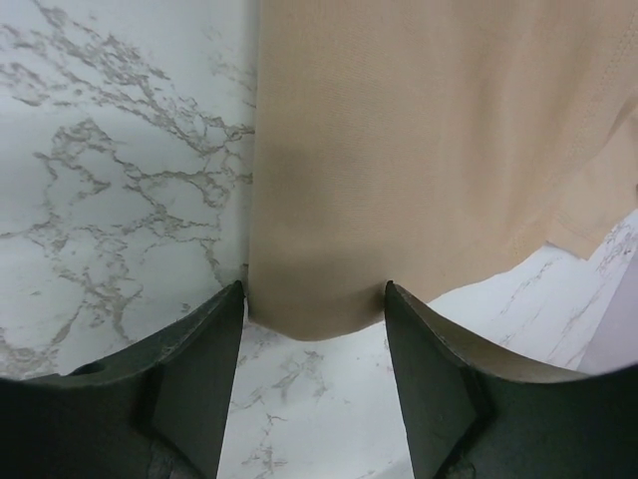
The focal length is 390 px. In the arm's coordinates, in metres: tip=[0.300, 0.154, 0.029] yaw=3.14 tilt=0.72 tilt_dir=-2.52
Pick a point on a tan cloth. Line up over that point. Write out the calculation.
Tan cloth: pixel (440, 137)
Where the gripper would land: (309, 292)
Error right in the picture ~ 0.061 m
Error up in the picture ~ 0.052 m
Picture right, in the arm's axes = (cos(yaw), sin(yaw)) = (cos(3.14), sin(3.14)) = (-1.000, 0.002)
Picture up, in the arm's axes = (-sin(yaw), cos(yaw)) = (-0.002, -1.000)
Move = error right * picture right + error up * picture up = 0.061 * (-1.000, 0.002) + 0.052 * (-0.002, -1.000) = (-0.061, -0.052) m
New position = tip + move = (0.300, 0.154) + (-0.061, -0.052) = (0.239, 0.102) m
Length of the move = sqrt((-0.061)**2 + (-0.052)**2) = 0.080 m
Lined up before the move (within 0.02 m)? 0.080 >= 0.02, so no
